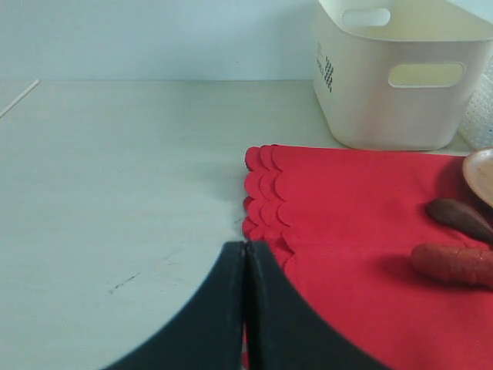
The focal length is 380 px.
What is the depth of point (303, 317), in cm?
7.6
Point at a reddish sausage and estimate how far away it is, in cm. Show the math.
Position in the image: (467, 266)
Edges: (450, 282), (455, 247)
Span in pixels = √((455 − 450)² + (282 − 247)²) = 35 px
Actual span ≈ 2.8 cm
Depth = focal length × actual span ÷ span in pixels = 380 × 2.8 ÷ 35 = 30.4 cm
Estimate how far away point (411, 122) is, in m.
0.449
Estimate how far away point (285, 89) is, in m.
0.637
